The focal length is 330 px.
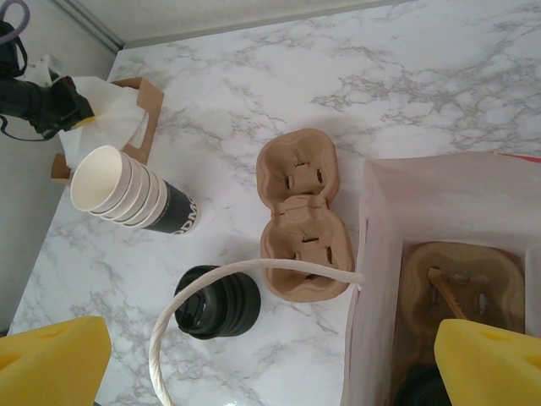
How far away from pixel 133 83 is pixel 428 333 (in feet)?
2.172

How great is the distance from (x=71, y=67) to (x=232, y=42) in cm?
41.4

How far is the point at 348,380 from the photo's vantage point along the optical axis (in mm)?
146

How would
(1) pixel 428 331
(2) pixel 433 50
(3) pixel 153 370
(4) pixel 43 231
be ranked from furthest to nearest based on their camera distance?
(4) pixel 43 231
(2) pixel 433 50
(1) pixel 428 331
(3) pixel 153 370

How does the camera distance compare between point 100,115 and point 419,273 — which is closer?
point 419,273

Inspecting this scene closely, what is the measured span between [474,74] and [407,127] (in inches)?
4.14

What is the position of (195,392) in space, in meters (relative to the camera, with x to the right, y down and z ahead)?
(-0.104, 0.259, 0.458)

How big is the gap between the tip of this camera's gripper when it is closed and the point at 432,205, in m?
0.179

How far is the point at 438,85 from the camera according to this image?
44.2cm

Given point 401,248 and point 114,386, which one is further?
point 114,386

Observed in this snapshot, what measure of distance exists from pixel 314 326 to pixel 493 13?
0.474 metres

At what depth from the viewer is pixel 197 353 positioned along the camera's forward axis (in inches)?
18.71

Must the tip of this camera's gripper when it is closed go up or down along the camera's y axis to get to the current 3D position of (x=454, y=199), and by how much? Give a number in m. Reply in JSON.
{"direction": "up", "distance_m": 0.040}

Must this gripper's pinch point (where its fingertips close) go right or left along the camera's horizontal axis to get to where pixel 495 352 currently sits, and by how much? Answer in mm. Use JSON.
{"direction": "right", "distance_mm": 47}

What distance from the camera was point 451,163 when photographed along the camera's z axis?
0.531ft

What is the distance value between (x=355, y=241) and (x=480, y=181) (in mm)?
259

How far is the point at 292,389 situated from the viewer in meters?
0.405

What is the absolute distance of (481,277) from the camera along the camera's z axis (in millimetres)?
348

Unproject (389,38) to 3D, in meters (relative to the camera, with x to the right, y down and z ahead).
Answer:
(0.179, -0.252, 0.497)

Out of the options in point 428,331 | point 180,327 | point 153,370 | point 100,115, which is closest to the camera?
point 153,370

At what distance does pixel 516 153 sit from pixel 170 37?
70.6 centimetres

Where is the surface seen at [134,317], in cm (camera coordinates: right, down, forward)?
(-22.2, 18.3, 54.3)

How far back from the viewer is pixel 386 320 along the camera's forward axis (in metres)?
0.291

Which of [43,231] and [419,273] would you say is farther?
[43,231]

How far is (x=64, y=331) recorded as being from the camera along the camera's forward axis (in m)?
0.080

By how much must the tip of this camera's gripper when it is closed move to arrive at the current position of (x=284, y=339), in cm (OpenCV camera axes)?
(1.8, 13.7, 33.5)

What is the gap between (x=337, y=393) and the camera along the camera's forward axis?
38.3cm
